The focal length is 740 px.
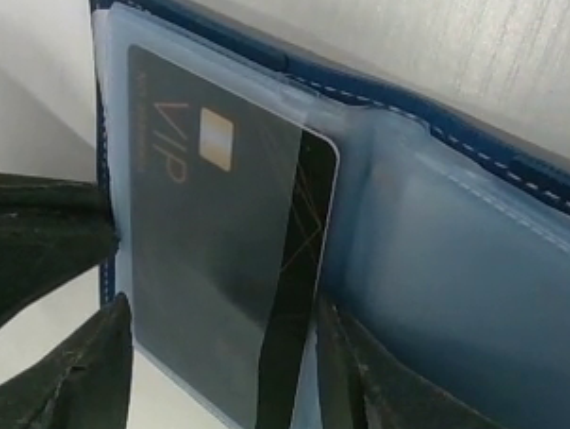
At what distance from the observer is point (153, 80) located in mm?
152

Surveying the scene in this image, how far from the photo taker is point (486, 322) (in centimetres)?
12.1

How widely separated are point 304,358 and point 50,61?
0.102 meters

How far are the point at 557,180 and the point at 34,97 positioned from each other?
144mm

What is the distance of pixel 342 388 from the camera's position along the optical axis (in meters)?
0.113

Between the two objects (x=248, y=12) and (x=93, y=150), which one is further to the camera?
(x=93, y=150)

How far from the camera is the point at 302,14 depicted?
0.133 meters

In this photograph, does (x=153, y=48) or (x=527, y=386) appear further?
(x=153, y=48)

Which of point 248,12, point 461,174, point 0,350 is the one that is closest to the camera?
point 461,174

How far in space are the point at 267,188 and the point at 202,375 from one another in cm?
6.2

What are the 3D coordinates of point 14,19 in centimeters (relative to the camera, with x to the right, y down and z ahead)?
(-7.2, -5.2, 19.4)

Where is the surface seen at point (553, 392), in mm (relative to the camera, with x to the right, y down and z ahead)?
(42, 28, 117)

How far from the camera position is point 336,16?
0.423ft

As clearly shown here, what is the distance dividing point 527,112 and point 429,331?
0.134 ft

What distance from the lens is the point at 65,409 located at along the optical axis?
0.095 m

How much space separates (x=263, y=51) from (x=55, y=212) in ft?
0.227

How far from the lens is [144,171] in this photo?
165mm

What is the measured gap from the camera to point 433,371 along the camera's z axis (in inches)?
5.19

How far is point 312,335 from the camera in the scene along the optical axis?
0.491 ft

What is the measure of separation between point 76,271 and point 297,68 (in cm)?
8.1

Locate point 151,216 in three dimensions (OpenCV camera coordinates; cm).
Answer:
(-3.1, 0.0, 17.0)

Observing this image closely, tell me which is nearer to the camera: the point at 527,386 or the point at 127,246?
the point at 527,386

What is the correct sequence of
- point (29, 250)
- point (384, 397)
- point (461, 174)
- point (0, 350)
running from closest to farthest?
point (384, 397) → point (461, 174) → point (29, 250) → point (0, 350)
